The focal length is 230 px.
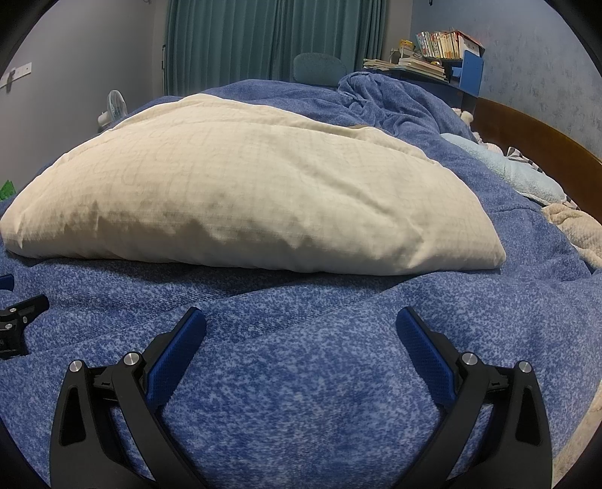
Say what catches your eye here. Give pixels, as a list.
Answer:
- pale blue cloth [527, 173]
- cream knit cloth [576, 230]
- small fan [115, 105]
- wooden headboard [534, 139]

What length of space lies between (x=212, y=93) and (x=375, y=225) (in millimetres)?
1007

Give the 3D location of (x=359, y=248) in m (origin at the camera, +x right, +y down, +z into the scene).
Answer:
(0.037, 0.000, 0.146)

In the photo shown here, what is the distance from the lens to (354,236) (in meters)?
0.14

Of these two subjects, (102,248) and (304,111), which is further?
(304,111)

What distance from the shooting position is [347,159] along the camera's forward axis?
166mm

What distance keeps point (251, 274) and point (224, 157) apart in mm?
85

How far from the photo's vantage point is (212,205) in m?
0.13

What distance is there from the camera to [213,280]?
156 millimetres

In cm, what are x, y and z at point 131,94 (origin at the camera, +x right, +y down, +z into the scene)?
(-168.2, -150.4, 143.7)

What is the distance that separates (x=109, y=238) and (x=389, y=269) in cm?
20.8

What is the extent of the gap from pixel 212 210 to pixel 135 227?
5.9 cm

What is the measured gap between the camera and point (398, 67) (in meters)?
0.97

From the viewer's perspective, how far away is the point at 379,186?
15.8 centimetres

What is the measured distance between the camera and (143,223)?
4.97 inches

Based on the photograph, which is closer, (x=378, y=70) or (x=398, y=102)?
(x=398, y=102)

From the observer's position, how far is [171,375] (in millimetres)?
73

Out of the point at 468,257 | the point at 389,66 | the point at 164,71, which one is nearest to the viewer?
the point at 468,257
